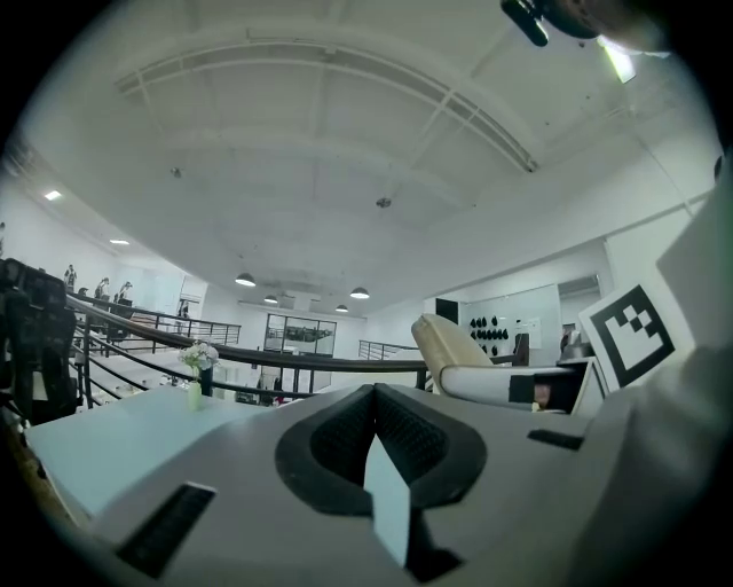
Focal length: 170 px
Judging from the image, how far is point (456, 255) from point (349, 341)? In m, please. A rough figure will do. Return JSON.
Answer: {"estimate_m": 5.4}
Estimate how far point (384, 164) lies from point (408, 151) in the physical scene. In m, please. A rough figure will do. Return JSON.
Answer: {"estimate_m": 0.4}
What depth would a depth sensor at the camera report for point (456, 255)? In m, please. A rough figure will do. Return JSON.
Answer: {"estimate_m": 3.0}
